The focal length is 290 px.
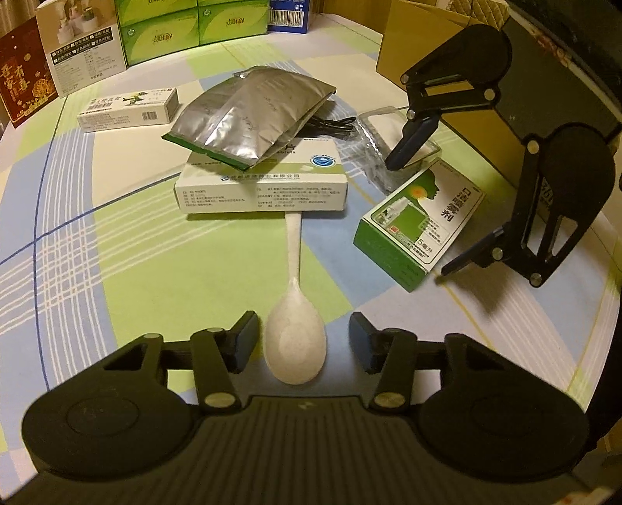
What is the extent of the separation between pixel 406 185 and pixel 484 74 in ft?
0.338

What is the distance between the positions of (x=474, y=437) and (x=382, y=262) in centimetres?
14.6

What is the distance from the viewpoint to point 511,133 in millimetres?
231

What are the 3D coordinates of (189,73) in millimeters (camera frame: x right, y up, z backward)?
(-164, 242, -302)

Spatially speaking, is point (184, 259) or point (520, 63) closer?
point (520, 63)

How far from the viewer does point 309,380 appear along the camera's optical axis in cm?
14.7

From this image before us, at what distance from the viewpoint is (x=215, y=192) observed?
178 mm

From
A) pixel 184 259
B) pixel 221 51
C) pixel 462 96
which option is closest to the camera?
pixel 462 96

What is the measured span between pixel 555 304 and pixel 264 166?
27.6 centimetres

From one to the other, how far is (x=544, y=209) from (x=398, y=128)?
18.8 centimetres

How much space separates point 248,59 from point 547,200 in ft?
1.367

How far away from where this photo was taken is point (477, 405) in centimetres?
5.5

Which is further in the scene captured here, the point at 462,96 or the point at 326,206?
the point at 326,206

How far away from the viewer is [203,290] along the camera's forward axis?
0.173m

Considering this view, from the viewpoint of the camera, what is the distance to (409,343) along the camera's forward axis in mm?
90

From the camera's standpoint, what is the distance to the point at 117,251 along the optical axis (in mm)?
180

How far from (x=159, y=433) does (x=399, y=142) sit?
21.0 centimetres

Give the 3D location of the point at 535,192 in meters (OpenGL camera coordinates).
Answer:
(0.105, 0.030, -0.105)

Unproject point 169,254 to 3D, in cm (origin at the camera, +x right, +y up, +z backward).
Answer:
(-10.0, 0.2, -18.4)

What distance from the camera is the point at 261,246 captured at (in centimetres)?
19.0

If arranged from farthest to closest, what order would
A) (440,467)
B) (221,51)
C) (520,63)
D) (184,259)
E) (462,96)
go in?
(221,51)
(184,259)
(462,96)
(520,63)
(440,467)

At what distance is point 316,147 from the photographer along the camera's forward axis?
0.204 metres
